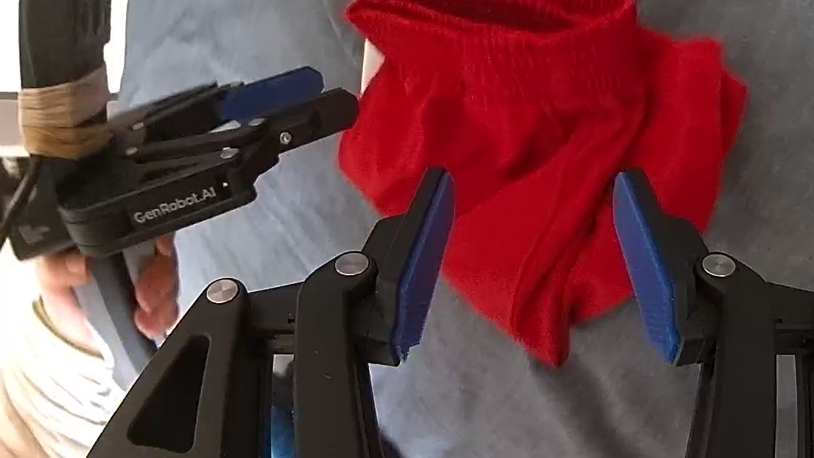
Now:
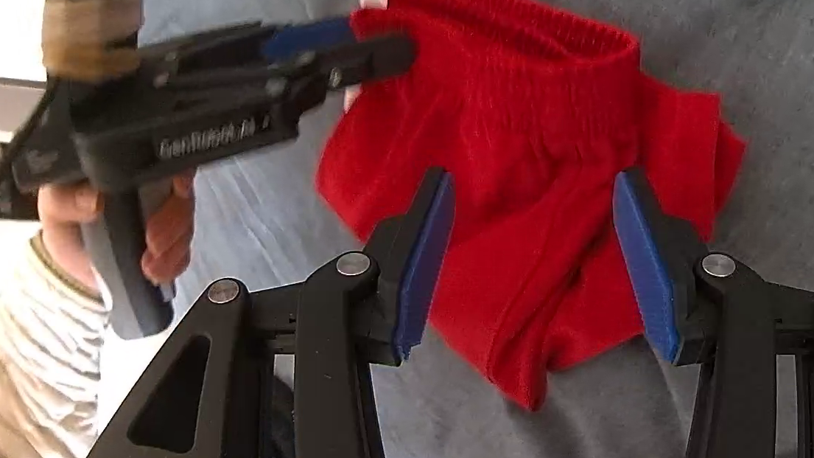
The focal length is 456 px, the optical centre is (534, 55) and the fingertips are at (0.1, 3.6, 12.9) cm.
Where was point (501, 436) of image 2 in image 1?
[527, 397]
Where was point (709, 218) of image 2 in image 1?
[717, 164]
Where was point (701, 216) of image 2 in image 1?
[709, 165]
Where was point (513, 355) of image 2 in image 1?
[535, 309]
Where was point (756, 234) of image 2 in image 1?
[764, 178]
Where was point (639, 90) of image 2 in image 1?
[641, 47]
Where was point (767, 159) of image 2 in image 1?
[770, 104]
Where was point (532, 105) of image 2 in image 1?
[536, 74]
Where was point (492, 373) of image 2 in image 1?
[516, 330]
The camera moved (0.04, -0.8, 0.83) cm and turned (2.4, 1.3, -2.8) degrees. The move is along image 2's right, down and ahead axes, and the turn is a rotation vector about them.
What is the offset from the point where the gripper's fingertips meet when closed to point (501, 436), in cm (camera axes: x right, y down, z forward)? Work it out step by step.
Match in image 1: (527, 397)
Lens distortion: too large to triangulate
Depth ≈ 17.4 cm
Right of the camera ≈ -1.7 cm
Down from the camera ≈ 19.6 cm
Offset = (right, down, depth) - fingertips = (-1.7, 19.6, 17.4) - (0.1, 3.6, 12.9) = (-1.8, 16.0, 4.5) cm
Would closing now pinch that exact spot? no
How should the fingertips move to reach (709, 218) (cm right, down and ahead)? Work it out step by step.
Match in image 1: (717, 164)
Lens distortion: too large to triangulate
Depth ≈ 12.1 cm
Right of the camera ≈ 5.1 cm
Down from the camera ≈ 4.8 cm
Offset = (right, down, depth) - fingertips = (5.1, 4.8, 12.1) - (0.1, 3.6, 12.9) = (5.0, 1.2, -0.8) cm
Would closing now pinch that exact spot? no
